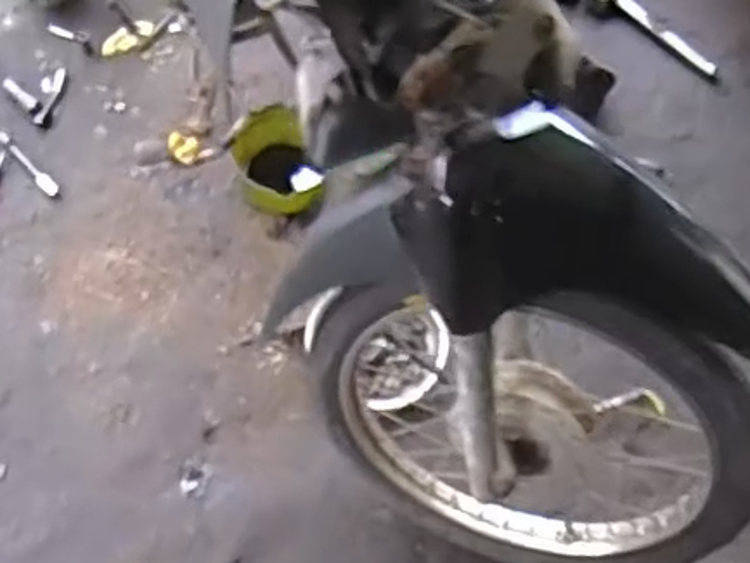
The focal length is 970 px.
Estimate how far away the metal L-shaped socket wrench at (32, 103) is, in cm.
174.0
